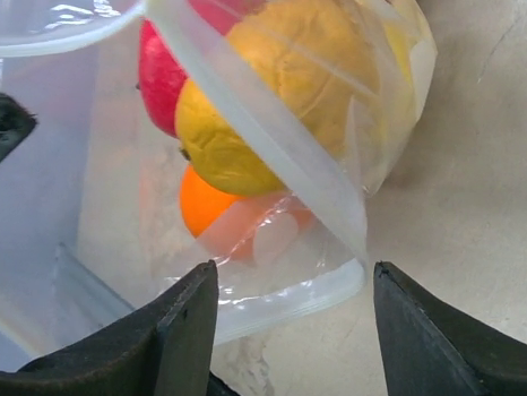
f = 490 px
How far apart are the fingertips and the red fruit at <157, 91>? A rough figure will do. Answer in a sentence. The straight-line distance between the gripper tips and the red fruit at <157, 91> is 11 centimetres.
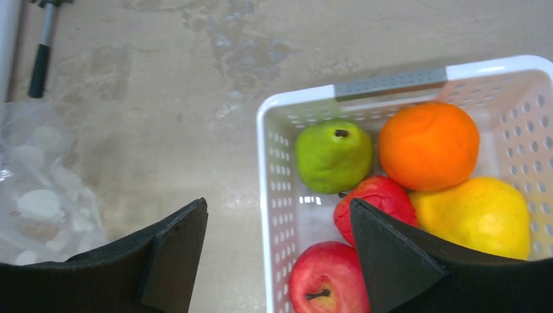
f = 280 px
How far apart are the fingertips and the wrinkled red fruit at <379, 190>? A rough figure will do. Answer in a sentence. The straight-line distance between the gripper tips and the wrinkled red fruit at <379, 190> is 11 centimetres.
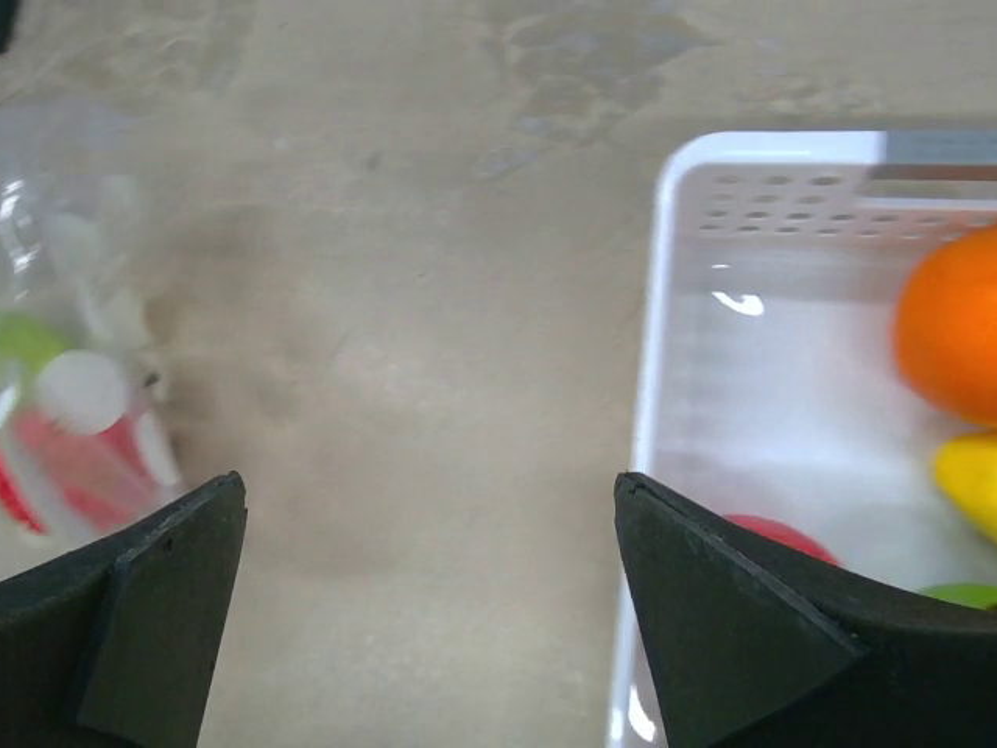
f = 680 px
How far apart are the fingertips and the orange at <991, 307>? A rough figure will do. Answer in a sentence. The straight-line distance between the gripper tips and the orange at <991, 307> is 19 centimetres.
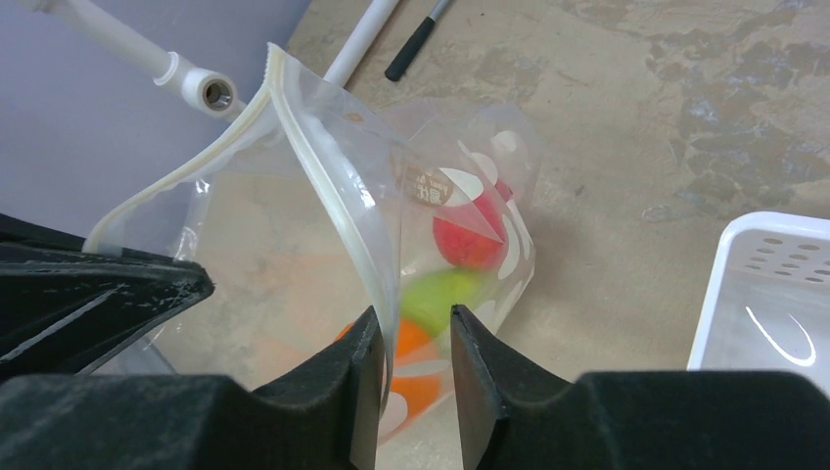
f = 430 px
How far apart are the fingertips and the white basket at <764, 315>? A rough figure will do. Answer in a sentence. The straight-line distance between the gripper tips and the white basket at <764, 315> is 26 centimetres.
